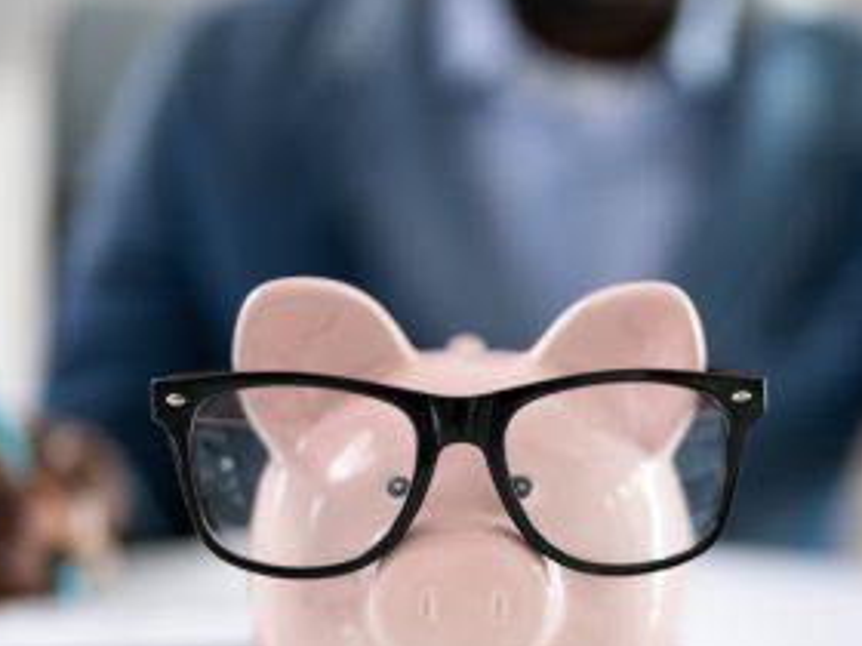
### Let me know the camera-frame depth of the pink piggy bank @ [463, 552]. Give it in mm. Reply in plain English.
In camera coordinates, the pink piggy bank @ [463, 552] has a depth of 554 mm.

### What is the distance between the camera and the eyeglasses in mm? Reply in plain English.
In this image, the depth of the eyeglasses is roughly 560 mm.

